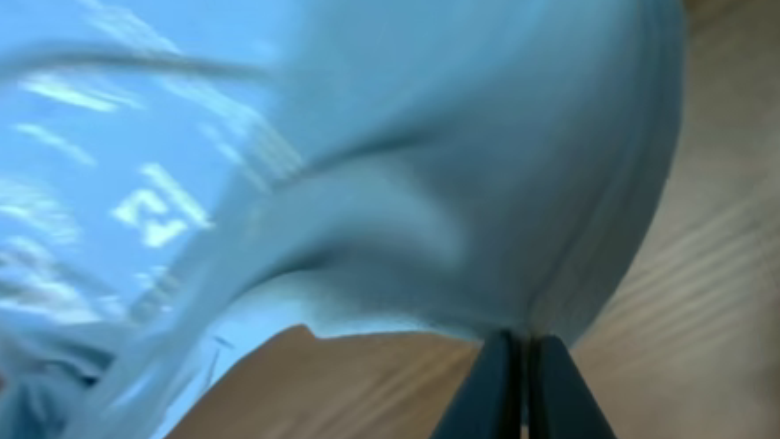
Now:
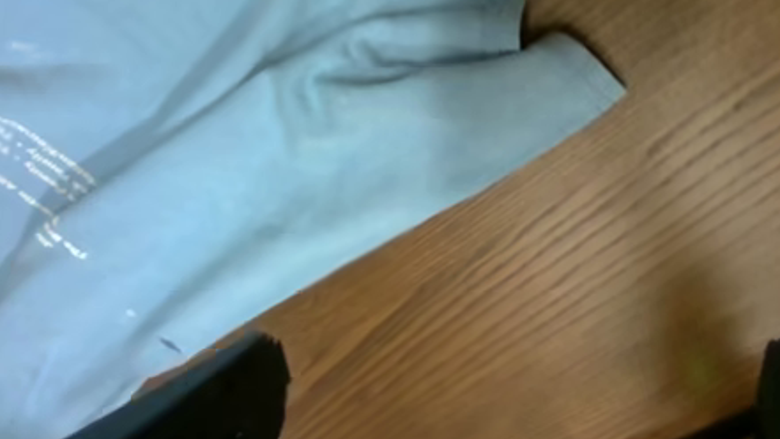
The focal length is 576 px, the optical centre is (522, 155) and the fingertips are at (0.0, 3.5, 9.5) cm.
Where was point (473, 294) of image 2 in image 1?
[614, 296]
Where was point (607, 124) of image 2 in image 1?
[759, 146]
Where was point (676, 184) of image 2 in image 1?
out of view
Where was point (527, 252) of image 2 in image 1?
[669, 262]
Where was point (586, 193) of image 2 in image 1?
[731, 212]
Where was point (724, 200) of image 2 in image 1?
out of view
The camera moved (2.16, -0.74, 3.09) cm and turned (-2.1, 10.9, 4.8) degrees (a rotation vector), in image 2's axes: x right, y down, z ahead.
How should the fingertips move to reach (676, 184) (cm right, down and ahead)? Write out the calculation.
Same point in image 1: out of view, so can't triangulate
Depth by eye ≈ 28.9 cm
Right of the camera = (x - centre x) · depth / focal length = (676 - 522) · 28.9 / 576 = 7.7 cm
Down from the camera = (y - centre y) · depth / focal length = (184 - 155) · 28.9 / 576 = 1.5 cm
From the fingertips = (right, down, depth) - fingertips = (7.7, 1.5, 28.9) - (0.0, 3.5, 9.5) = (7.7, -2.0, 19.4) cm
Between the fingers? no
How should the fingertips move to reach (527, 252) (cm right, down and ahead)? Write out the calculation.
Same point in image 1: (669, 262)
Lens distortion: small
With the camera's turn undone = (669, 262) rotated by (2.1, -10.9, -4.8) degrees = (563, 230)
Shift in x = 563 - 527 = 36 px
Pixels from centre = 563 - 522 = 41 px
Depth = (focal length · move right - pixels from centre · move ahead) / shift = (576 · 2.16 - 41 · 3.09) / 36 = (1244.16 - 126.69) / 36 = 1117.47 / 36 = 31.0 cm
Right of the camera = (x - centre x) · depth / focal length = (527 - 522) · 31.0 / 576 = 0.3 cm
Down from the camera = (y - centre y) · depth / focal length = (252 - 155) · 31.0 / 576 = 5.2 cm
From the fingertips = (right, down, depth) - fingertips = (0.3, 5.2, 31.0) - (0.0, 3.5, 9.5) = (0.3, 1.7, 21.5) cm
Between the fingers? no
